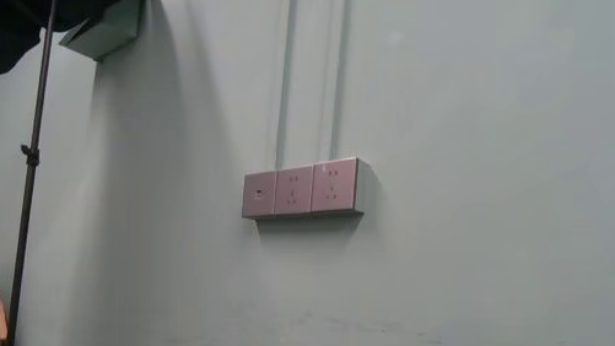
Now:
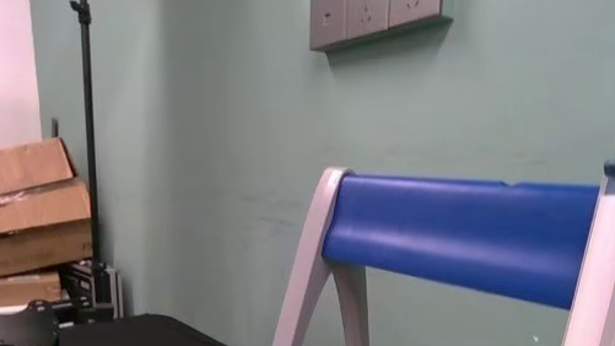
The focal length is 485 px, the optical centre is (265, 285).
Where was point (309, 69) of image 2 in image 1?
[240, 232]
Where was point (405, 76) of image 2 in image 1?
[324, 252]
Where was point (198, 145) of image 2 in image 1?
[127, 282]
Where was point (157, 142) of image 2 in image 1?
[86, 274]
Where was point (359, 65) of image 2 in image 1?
[284, 236]
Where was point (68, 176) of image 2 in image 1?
out of view
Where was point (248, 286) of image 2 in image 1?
out of view
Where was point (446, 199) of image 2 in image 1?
out of view
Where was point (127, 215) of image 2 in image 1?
[43, 340]
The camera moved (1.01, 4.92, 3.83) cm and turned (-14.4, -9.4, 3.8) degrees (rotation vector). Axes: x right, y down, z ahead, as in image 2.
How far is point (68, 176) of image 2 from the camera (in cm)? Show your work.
Match in image 1: out of view, so can't triangulate
Estimated depth ≈ 179.1 cm
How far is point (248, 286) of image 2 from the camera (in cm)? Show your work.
Match in image 1: out of view, so can't triangulate
Estimated depth ≈ 117.7 cm
